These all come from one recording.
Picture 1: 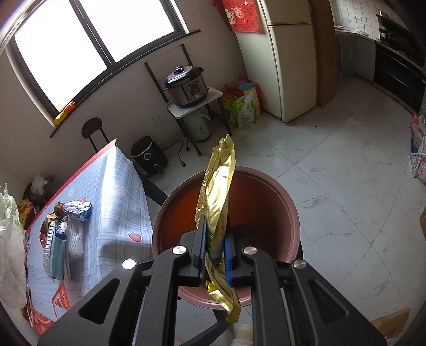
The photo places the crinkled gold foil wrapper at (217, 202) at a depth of 10.7 cm.
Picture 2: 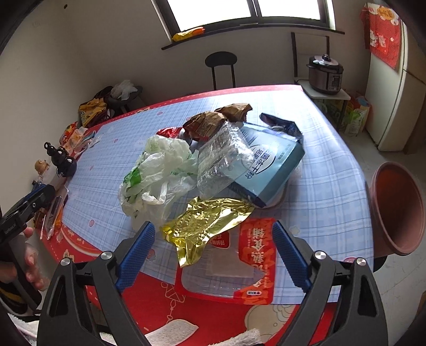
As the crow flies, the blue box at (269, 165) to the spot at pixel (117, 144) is 60.6 cm.
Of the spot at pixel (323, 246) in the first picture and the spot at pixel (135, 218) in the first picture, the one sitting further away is the spot at pixel (323, 246) in the first picture.
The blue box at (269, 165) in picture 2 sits 24.2 cm from the camera.
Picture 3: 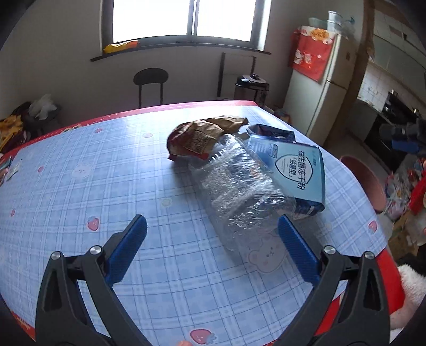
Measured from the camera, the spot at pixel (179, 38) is 100.3 cm away.
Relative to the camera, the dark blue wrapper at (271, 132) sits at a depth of 33.6 cm.
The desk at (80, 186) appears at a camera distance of 25.6 cm.
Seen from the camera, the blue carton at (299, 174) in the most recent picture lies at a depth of 22.6 cm.
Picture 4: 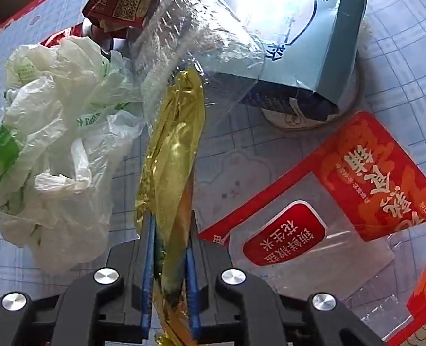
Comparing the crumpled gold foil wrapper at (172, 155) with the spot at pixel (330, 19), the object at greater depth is the spot at pixel (330, 19).
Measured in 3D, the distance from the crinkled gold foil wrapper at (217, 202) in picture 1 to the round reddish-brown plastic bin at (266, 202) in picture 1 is 22.3 cm.
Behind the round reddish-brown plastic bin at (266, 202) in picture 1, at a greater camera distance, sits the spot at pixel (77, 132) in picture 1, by 74.1 cm.
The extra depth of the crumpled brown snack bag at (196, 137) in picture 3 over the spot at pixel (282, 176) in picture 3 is 4.9 cm.
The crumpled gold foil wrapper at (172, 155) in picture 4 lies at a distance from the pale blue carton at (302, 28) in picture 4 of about 12.8 cm.
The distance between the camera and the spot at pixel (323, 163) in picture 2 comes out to 28.2 cm.
